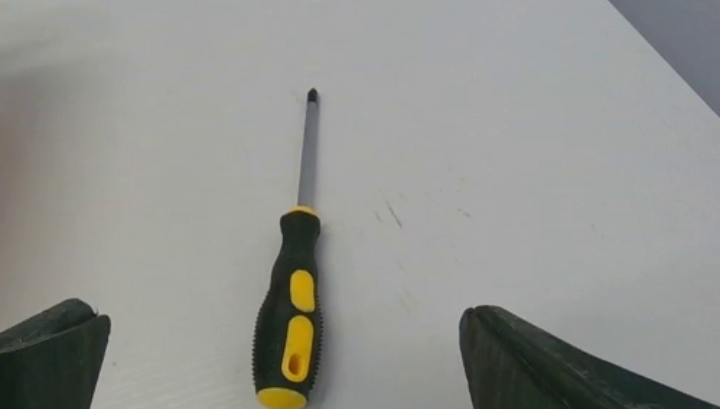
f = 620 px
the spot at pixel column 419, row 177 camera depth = 32.9 centimeters
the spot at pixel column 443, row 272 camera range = 29.2 centimeters
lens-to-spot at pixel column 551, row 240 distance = 30.2 centimeters
